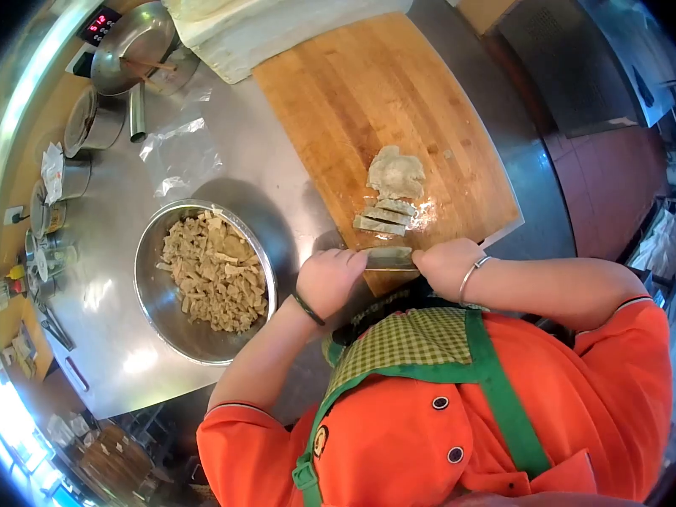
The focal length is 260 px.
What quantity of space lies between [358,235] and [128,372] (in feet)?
7.684

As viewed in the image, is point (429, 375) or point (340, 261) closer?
point (429, 375)

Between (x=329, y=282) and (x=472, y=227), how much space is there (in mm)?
276

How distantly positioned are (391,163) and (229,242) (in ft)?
0.932

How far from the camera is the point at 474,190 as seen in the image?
401mm

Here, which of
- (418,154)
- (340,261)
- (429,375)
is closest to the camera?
(429,375)

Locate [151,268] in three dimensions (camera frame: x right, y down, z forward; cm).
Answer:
(-34.7, 2.4, 39.1)

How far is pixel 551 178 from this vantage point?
1137 millimetres

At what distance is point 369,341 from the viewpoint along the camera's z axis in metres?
0.268

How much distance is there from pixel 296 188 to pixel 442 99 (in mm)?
421

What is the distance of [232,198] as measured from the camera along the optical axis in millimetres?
443

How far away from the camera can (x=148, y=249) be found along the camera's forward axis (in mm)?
388

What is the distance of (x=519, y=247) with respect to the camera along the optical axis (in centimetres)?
138.8

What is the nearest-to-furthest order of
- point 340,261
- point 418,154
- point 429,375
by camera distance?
point 429,375
point 340,261
point 418,154

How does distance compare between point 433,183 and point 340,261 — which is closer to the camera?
point 340,261

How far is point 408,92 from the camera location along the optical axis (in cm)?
37.4

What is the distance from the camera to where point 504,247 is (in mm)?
1446

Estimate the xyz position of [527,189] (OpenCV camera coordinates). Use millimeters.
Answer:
(1166, -404, 1247)

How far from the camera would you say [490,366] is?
0.521 ft

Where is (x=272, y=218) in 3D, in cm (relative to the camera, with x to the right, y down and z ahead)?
(-12.4, -6.7, 48.2)

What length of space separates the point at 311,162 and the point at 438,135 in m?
0.221

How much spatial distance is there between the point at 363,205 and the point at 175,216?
32.7 centimetres

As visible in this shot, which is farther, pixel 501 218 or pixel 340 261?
pixel 501 218
